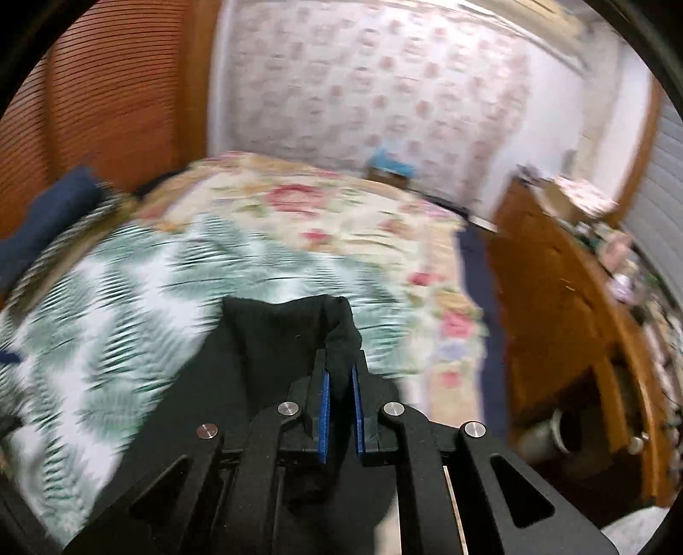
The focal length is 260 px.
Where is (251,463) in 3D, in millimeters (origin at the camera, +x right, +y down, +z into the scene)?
(-23, 44, 57)

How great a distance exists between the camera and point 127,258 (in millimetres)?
338

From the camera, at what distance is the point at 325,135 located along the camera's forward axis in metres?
1.753

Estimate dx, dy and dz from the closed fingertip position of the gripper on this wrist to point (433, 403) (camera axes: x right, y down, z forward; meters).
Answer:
(0.211, 0.212, 0.413)

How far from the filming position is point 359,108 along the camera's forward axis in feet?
5.123

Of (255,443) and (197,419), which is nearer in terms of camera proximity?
(255,443)

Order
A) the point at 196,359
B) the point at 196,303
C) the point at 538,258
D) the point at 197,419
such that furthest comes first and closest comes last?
the point at 538,258, the point at 196,303, the point at 196,359, the point at 197,419

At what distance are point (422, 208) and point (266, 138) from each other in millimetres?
1447

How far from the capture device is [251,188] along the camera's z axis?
108.3 centimetres

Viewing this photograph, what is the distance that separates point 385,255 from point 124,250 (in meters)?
0.769

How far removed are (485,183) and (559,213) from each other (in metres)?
0.733

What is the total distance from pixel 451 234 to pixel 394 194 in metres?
0.358

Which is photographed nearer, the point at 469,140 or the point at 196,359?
the point at 196,359

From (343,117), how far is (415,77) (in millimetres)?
608

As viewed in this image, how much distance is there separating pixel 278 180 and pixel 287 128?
0.965 meters

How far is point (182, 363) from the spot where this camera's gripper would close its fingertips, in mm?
214

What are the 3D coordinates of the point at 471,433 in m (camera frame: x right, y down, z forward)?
(0.040, 0.043, 0.066)

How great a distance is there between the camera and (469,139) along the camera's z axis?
1.467m

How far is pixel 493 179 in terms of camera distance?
1.614 meters

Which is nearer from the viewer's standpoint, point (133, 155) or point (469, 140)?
point (133, 155)

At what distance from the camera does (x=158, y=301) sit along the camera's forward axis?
0.298 meters

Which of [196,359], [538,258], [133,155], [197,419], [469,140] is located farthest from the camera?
[469,140]

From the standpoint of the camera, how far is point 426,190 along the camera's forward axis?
6.000 ft

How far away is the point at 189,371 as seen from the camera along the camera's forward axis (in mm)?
235

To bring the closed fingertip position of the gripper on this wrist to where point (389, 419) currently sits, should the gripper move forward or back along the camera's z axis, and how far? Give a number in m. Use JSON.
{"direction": "back", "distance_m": 0.054}

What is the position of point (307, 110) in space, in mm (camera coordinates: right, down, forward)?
(-235, -1364, 1637)

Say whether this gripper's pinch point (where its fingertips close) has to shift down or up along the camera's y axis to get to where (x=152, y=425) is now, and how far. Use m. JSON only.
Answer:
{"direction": "down", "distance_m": 0.087}
